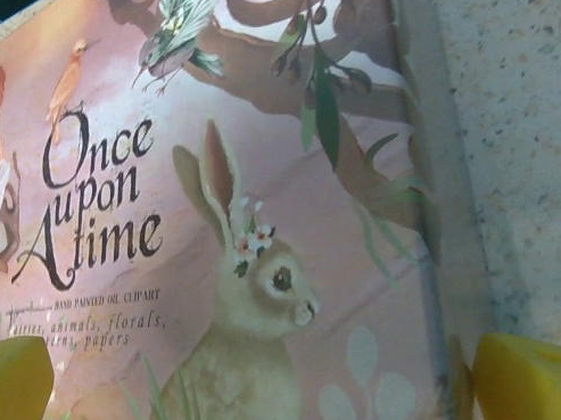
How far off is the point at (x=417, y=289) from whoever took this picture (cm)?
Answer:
7.4cm
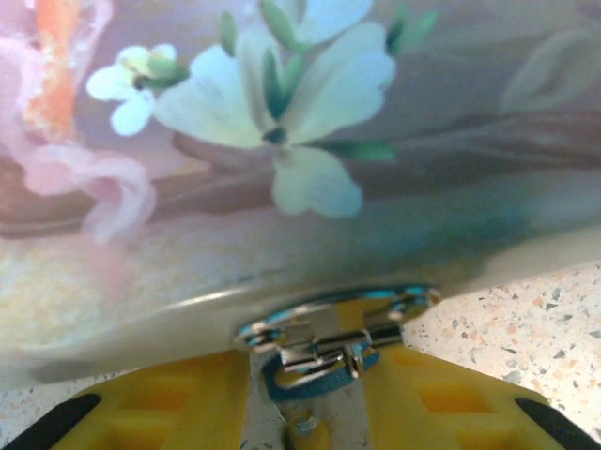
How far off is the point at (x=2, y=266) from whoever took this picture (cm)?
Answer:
5.1cm
